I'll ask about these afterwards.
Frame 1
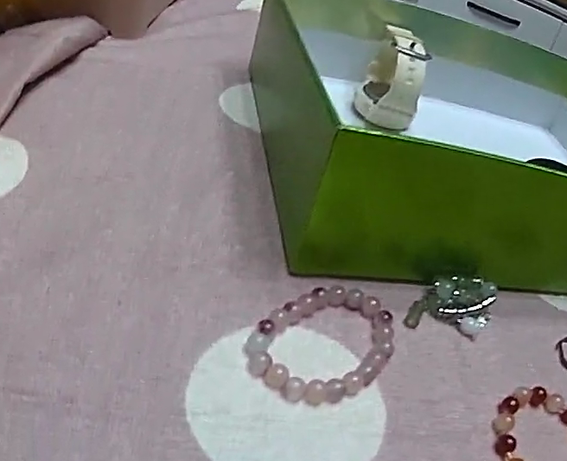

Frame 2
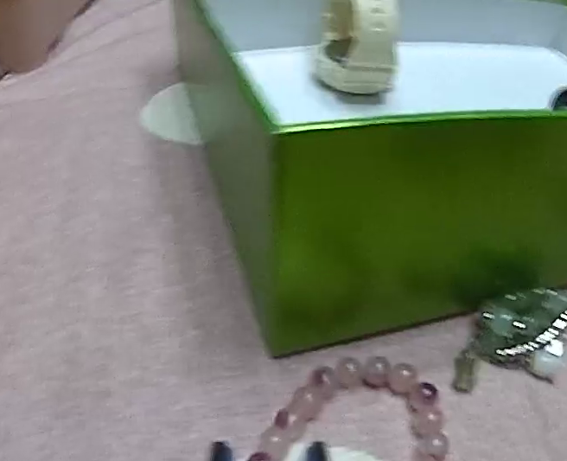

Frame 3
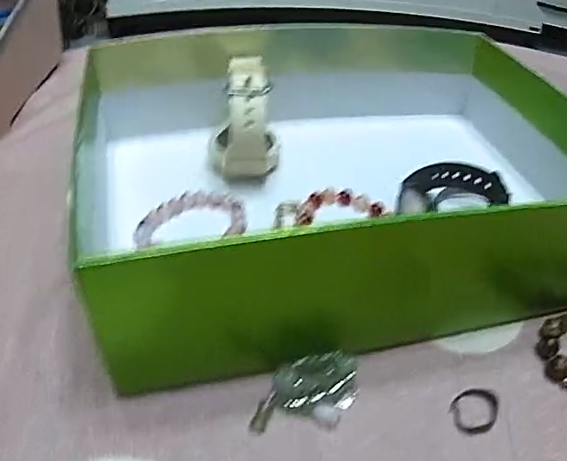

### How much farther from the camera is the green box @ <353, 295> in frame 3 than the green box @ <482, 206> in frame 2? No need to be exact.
7 centimeters

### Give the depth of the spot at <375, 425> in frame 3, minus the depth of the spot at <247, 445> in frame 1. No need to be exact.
3 centimeters

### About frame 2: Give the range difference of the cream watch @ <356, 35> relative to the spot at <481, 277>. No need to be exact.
8 centimeters

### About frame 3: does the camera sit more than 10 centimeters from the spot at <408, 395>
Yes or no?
Yes

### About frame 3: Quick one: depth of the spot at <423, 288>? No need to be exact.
20 centimeters

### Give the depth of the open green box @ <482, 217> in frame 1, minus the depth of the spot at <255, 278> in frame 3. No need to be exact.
4 centimeters

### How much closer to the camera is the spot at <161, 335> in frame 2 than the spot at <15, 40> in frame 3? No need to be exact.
21 centimeters

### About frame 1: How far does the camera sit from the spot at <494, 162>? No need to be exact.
19 centimeters

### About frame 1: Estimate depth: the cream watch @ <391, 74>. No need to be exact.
31 centimeters

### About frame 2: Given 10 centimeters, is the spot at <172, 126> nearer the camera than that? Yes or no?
No

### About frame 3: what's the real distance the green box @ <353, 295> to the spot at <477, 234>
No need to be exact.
5 centimeters

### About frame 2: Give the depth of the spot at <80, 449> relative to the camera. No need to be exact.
12 centimeters

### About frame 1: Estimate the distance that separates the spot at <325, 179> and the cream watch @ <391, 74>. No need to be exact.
15 centimeters

